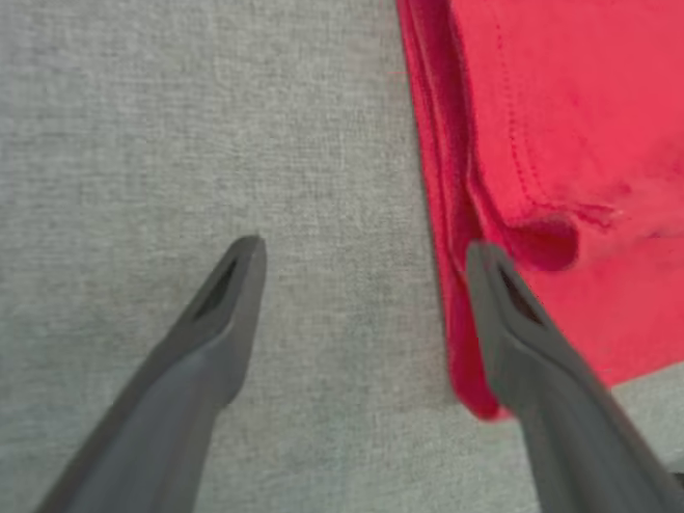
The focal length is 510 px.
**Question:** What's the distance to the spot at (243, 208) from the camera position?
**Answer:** 0.122 metres.

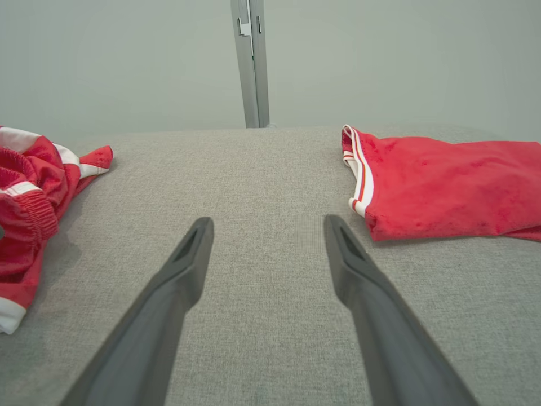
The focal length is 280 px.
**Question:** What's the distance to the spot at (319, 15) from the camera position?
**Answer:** 0.617 metres.

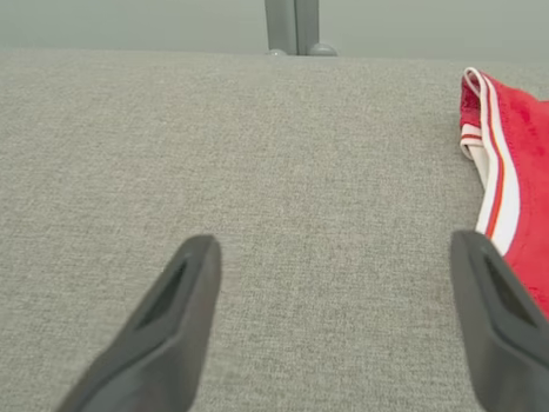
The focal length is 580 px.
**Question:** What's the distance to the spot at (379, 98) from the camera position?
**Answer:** 0.373 metres.

